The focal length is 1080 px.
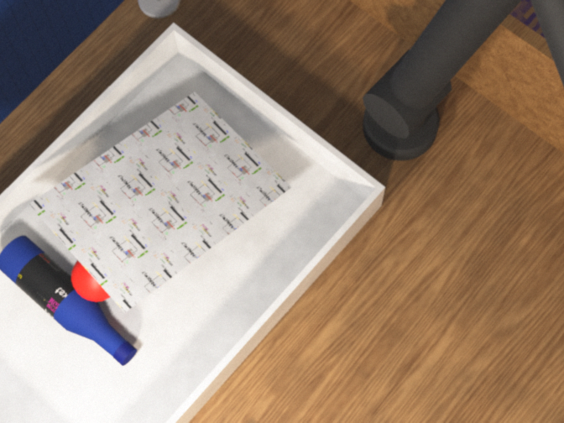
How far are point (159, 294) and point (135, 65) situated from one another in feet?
1.096

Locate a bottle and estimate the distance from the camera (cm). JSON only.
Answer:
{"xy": [60, 296], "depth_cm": 146.1}

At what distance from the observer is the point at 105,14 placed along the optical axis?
7.973 ft

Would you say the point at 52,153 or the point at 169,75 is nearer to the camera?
the point at 52,153

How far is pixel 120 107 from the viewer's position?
1.607 metres

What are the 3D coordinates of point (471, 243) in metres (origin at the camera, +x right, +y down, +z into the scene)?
(0.269, 0.046, 1.545)

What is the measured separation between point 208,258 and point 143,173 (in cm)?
15.4

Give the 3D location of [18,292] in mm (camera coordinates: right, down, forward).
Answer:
(-376, 115, 1526)

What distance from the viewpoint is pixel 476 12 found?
1147 millimetres

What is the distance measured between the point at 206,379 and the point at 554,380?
1.554 feet

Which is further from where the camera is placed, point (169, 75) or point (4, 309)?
point (169, 75)

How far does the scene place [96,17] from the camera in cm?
240.3

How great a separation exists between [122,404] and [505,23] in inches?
28.54

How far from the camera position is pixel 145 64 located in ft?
5.189

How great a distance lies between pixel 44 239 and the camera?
5.094 feet

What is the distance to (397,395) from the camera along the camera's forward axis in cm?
147.3

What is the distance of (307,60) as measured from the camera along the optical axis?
5.407 feet
